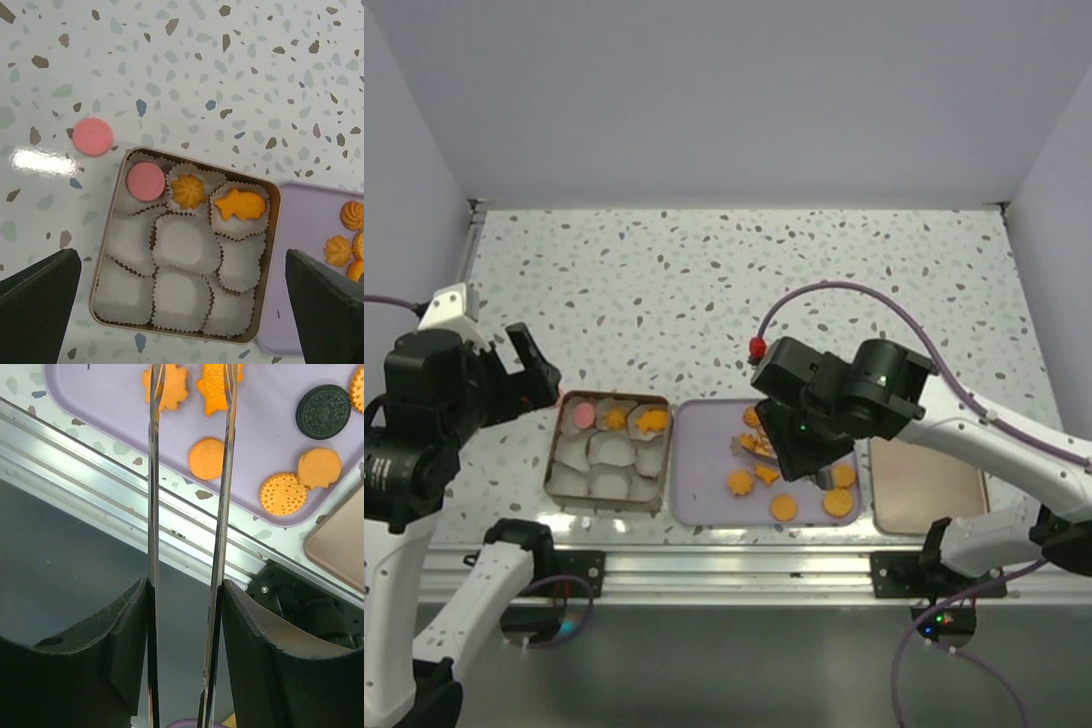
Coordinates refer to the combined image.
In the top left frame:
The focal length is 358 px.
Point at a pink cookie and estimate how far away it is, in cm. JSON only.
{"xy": [144, 180], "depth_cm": 40.2}
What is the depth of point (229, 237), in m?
0.424
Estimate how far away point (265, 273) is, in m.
0.406
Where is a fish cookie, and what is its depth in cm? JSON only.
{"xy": [239, 206], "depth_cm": 43.4}
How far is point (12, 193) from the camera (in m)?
0.382
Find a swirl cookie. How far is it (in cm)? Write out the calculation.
Location: (354, 215)
Edge pixels: (354, 200), (354, 229)
Size in pixels = 229 − 200 = 29 px
Real size ≈ 4.0 cm
Distance = focal length × real size ÷ size in pixels = 358 × 4.0 ÷ 29 = 49.4 cm
